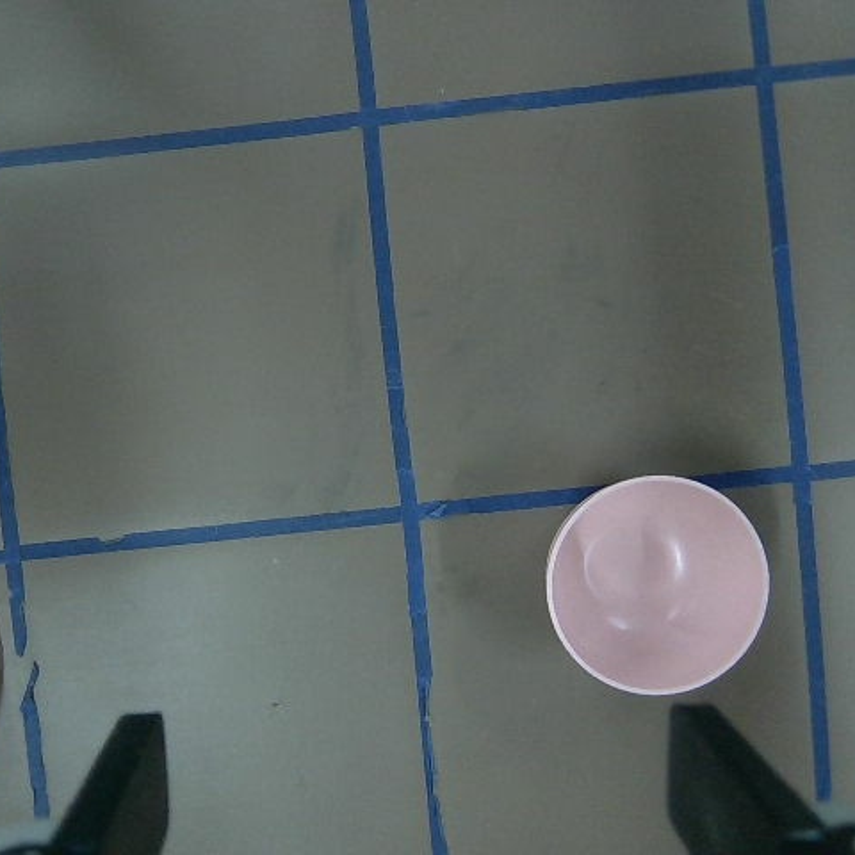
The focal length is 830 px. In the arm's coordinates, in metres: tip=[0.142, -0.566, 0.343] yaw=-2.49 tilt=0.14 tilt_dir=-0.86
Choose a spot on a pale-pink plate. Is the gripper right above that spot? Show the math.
Pale-pink plate: pixel (658, 583)
Where the gripper would land: (382, 543)
Offset right in the image ≈ 0.164 m
Offset up in the image ≈ -0.027 m
Image right, in the arm's axes = (cos(yaw), sin(yaw)) = (cos(-2.49), sin(-2.49)) = (-0.795, -0.606)
Image up, in the arm's axes = (-sin(yaw), cos(yaw)) = (0.606, -0.795)
Move = offset right × image right + offset up × image up = 0.164 × (-0.795, -0.606) + (-0.027) × (0.606, -0.795) = (-0.147, -0.078) m
New position = tip + move = (0.142, -0.566) + (-0.147, -0.078) = (-0.005, -0.644) m
Distance to move = √((-0.147)² + (-0.078)²) = 0.166 m
Lined up (within 0.02 m)? 0.166 ≥ 0.02, so no
